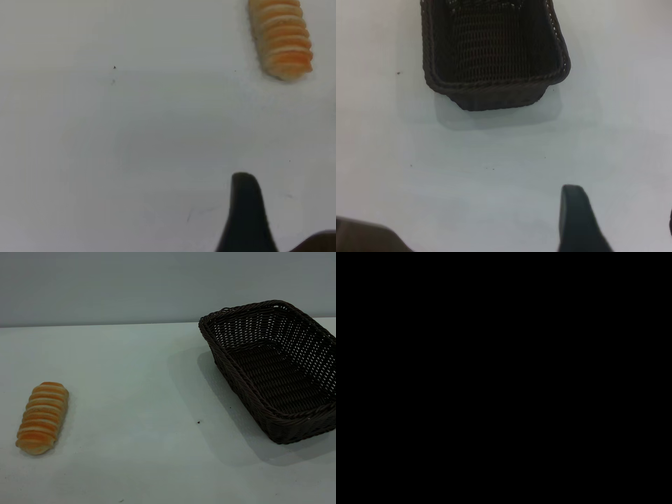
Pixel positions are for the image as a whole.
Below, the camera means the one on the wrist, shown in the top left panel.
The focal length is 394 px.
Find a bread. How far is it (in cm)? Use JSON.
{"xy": [282, 29], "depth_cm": 48.0}
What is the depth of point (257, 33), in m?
0.508
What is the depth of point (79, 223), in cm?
40.3
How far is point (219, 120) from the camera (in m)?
0.467
